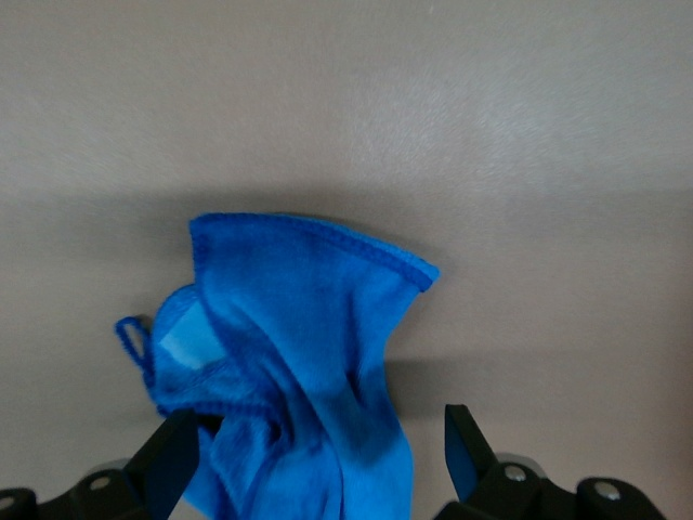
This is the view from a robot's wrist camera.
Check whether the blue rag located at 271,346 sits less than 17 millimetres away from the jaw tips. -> No.
